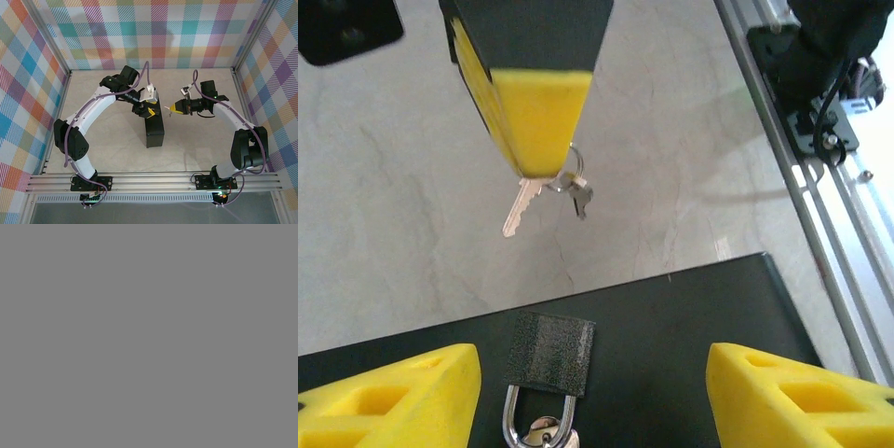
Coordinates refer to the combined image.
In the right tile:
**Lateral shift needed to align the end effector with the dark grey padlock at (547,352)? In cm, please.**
1.7 cm to the left

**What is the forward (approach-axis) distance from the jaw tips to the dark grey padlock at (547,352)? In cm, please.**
around 3.8 cm

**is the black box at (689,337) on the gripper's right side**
yes

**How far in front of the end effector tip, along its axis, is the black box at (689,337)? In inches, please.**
around 1.9 in

